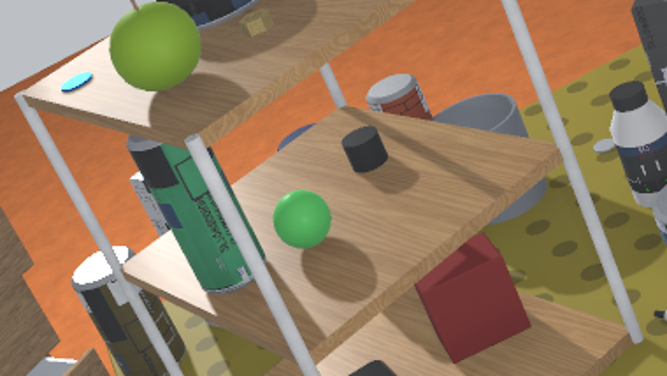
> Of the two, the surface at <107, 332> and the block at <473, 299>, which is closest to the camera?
block at <473, 299>
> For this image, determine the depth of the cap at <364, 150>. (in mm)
1024
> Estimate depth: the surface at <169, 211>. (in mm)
923
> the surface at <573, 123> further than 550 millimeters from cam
yes
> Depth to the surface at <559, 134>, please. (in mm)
938
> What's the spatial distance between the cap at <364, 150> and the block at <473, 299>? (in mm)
148
